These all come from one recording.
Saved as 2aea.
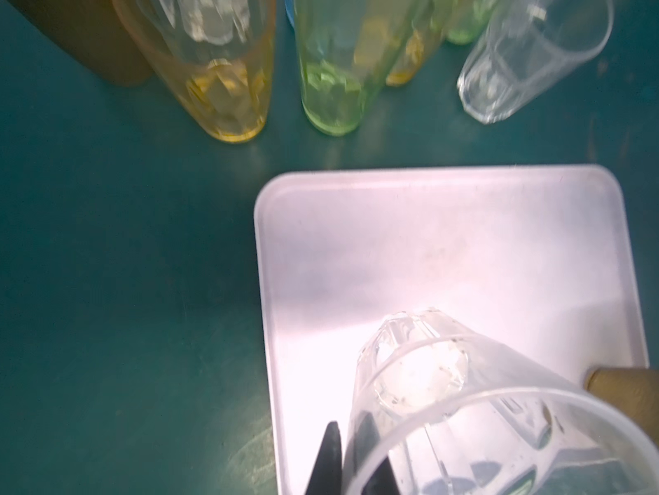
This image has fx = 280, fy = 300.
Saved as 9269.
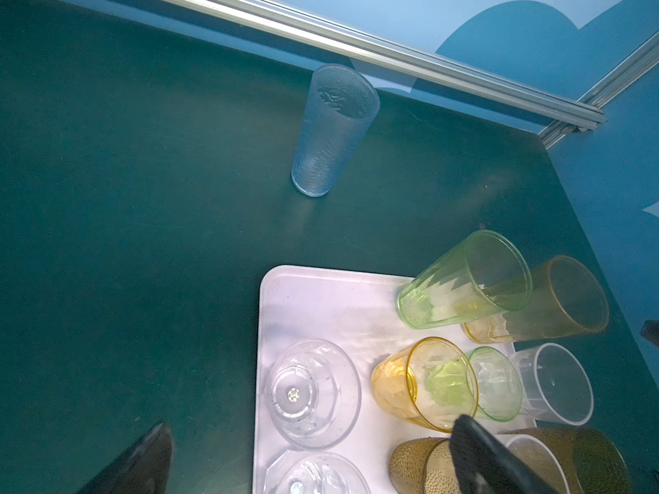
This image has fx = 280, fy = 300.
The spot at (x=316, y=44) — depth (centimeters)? 47.2 cm.
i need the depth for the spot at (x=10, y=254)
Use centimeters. 25.5 cm.
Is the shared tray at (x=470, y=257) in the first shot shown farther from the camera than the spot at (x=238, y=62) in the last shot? No.
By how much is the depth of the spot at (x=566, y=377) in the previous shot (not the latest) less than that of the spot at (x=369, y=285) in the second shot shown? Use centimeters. 13.6 cm.
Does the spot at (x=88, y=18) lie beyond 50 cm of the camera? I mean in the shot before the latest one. No.
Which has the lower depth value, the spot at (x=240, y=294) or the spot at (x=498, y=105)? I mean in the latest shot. The spot at (x=240, y=294).
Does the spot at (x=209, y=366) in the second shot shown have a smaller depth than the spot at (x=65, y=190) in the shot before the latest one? No.
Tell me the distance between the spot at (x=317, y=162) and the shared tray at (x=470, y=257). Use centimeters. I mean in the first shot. 16.7 cm.
